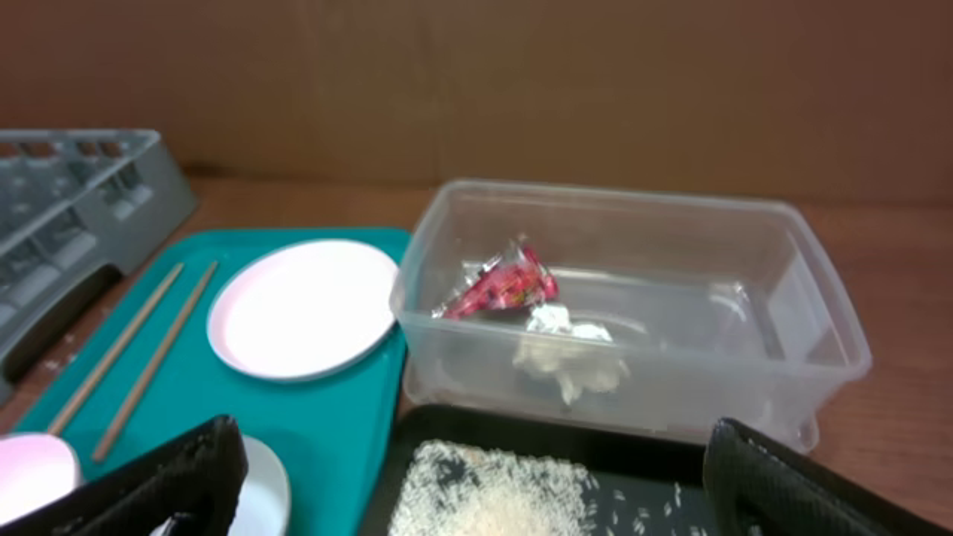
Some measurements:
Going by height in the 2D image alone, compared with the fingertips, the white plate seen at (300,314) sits higher.
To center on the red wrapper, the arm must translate right.
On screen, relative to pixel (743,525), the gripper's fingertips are higher.
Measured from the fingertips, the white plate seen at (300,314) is 417 millimetres away.
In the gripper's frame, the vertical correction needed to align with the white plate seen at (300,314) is 170 millimetres down.
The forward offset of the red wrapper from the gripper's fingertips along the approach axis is 328 millimetres.
